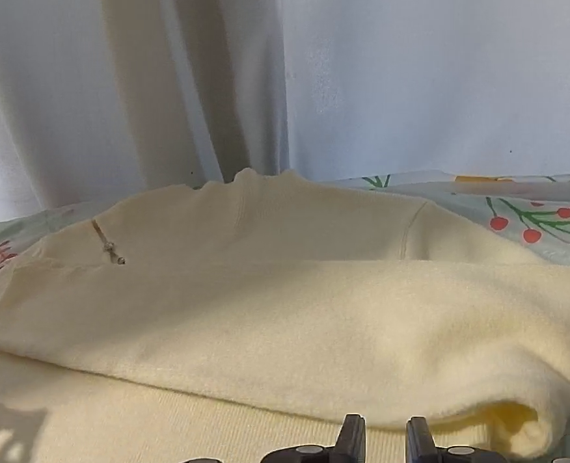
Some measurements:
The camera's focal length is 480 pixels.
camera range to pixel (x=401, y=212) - 32.3 centimetres
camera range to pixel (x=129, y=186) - 49.5 centimetres
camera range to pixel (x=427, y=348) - 21.4 centimetres
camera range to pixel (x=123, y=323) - 29.0 centimetres
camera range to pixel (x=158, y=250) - 36.5 centimetres
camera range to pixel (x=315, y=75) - 41.3 centimetres
